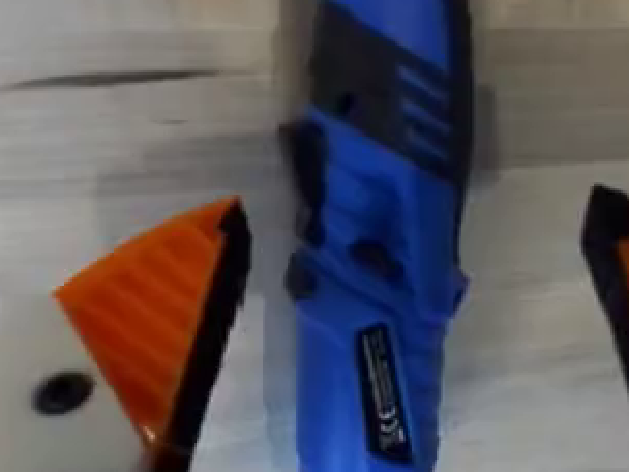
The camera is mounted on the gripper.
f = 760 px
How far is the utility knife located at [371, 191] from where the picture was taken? 0.211 meters.
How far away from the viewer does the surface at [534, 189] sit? 0.263 meters.
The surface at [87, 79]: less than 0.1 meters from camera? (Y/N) N.
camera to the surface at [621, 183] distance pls 0.269 meters.
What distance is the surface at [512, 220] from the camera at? 0.266 meters.
